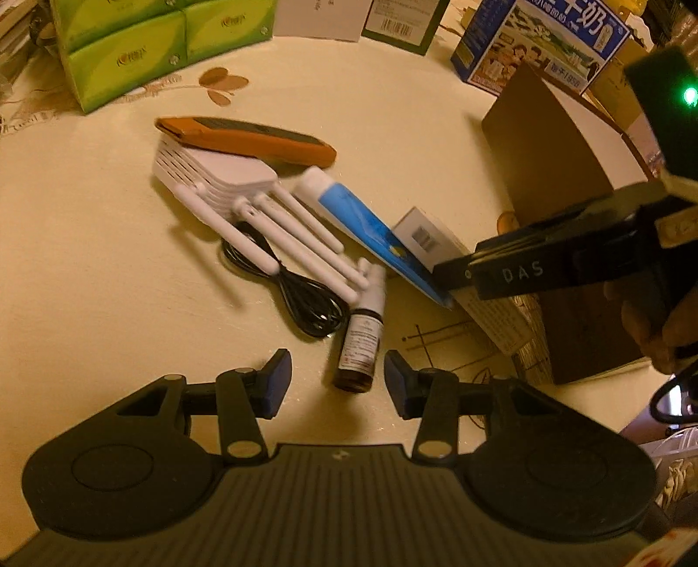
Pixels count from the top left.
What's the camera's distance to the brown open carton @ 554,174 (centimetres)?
Roughly 25.0 centimetres.
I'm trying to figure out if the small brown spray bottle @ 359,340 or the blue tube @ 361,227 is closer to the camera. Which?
The small brown spray bottle.
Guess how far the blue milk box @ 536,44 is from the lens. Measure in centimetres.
Roughly 33.8 centimetres.
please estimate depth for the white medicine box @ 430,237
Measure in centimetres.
Roughly 21.6 centimetres.
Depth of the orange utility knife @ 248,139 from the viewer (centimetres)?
Roughly 20.4 centimetres.
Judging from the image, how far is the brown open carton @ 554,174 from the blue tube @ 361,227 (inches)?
Roughly 8.0 inches.
